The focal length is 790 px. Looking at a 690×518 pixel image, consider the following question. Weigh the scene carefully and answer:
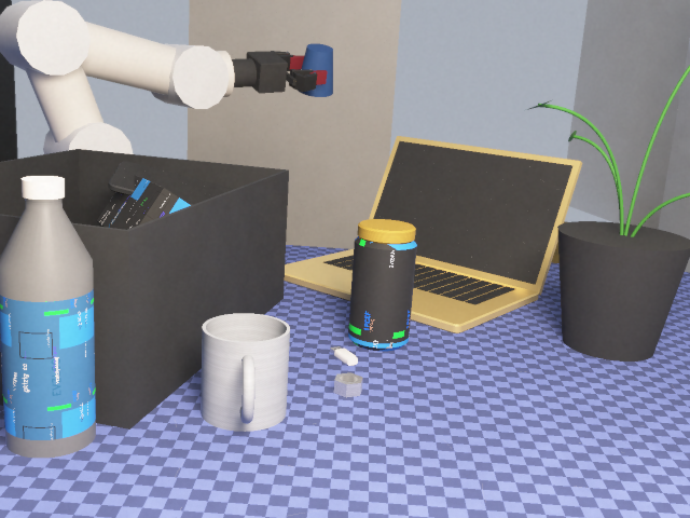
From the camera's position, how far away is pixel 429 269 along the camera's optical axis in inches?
46.43

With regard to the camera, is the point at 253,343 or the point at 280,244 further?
the point at 280,244

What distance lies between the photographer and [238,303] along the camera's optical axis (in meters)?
0.876

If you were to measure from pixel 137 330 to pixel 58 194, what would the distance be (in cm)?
13.3

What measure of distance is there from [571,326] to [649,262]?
0.120 meters

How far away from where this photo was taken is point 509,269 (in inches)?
44.55

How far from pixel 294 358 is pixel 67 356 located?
289 mm

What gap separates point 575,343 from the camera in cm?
91.2

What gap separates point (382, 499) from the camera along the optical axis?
0.580 metres

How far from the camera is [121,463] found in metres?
0.606

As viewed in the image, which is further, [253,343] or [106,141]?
[106,141]

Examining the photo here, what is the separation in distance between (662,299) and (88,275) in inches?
23.88

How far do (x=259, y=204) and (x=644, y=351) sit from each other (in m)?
0.467

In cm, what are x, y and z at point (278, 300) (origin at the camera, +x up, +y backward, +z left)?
(-5.4, -101.8, 8.6)

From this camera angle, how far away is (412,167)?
4.180 feet

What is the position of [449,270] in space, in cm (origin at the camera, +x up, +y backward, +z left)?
(-1.7, -118.4, -15.6)

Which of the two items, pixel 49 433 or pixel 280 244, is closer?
pixel 49 433

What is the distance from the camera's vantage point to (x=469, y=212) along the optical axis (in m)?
1.193

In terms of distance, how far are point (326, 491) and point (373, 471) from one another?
5.0 cm

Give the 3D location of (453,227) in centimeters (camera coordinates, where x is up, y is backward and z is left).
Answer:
(4.9, -120.2, -16.5)

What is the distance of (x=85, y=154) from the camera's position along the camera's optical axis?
3.464 feet

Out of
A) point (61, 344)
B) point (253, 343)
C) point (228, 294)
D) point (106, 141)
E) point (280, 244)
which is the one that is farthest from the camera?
point (106, 141)

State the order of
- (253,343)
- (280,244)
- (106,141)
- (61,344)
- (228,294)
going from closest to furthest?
(61,344)
(253,343)
(228,294)
(280,244)
(106,141)
